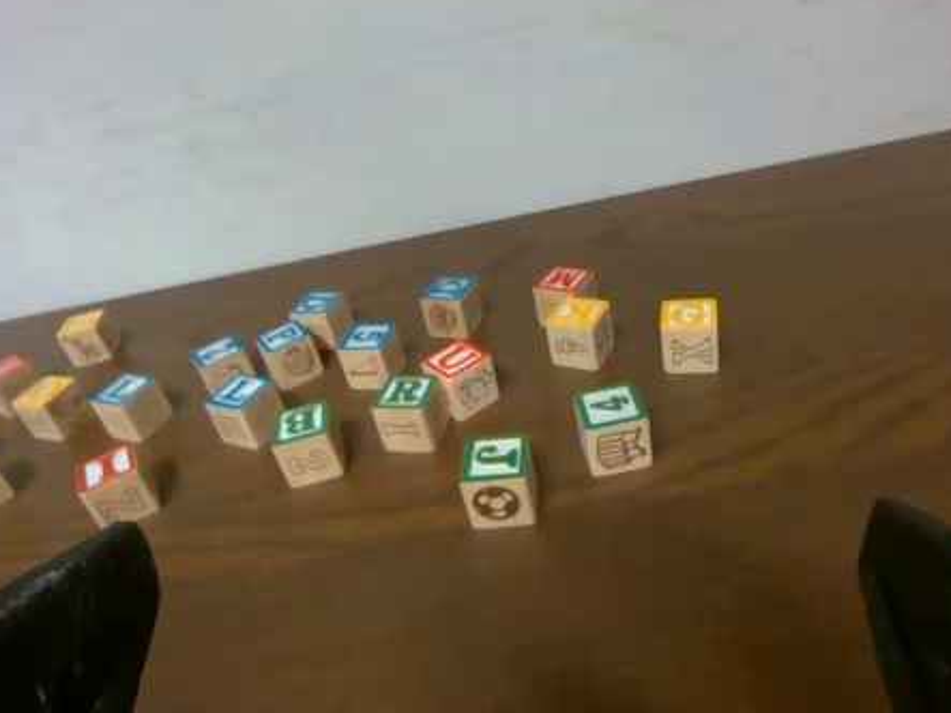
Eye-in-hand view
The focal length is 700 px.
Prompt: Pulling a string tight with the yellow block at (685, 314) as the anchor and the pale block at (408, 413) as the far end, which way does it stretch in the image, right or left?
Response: Left

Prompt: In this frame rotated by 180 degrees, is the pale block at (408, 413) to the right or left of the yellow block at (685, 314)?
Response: Right

